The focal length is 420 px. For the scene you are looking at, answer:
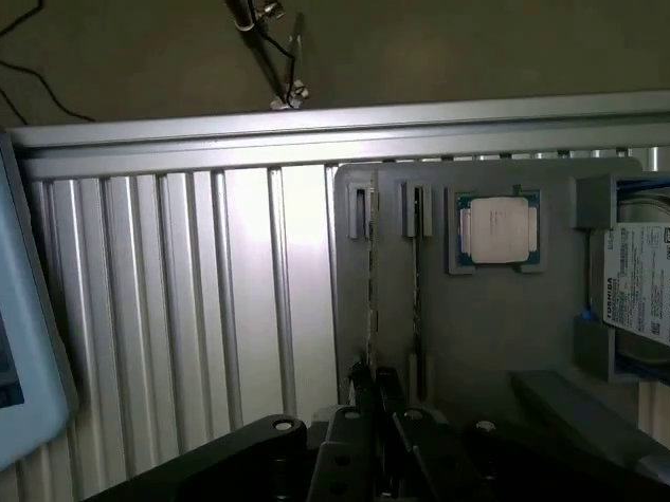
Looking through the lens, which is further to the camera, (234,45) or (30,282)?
(234,45)

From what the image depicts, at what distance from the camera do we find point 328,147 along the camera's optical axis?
0.284m

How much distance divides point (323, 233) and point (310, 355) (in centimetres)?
8.6

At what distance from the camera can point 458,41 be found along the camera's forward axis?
1121 mm

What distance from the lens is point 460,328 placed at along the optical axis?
28.0 centimetres

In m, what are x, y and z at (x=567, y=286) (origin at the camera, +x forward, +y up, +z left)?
(0.278, -0.024, -0.157)

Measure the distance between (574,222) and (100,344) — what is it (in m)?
0.337

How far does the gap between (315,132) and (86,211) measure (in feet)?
0.556

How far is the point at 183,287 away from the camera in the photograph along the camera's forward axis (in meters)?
0.291

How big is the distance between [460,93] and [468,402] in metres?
1.026

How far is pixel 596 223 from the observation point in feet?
0.830

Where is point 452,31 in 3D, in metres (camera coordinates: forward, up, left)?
(1.120, 0.593, -0.317)

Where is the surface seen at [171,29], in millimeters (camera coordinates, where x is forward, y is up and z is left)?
(1133, 606, 444)

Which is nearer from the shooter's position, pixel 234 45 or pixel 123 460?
pixel 123 460

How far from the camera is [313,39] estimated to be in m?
1.121

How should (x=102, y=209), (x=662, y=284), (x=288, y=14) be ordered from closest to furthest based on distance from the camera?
(x=662, y=284)
(x=102, y=209)
(x=288, y=14)

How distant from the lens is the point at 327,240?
28.7 centimetres

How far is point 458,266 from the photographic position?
269 mm

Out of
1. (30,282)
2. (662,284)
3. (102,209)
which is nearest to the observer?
(662,284)

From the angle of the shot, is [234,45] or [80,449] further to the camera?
[234,45]

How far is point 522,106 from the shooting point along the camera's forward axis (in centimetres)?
28.0

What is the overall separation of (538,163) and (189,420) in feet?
0.981

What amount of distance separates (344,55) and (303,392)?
104.1 centimetres
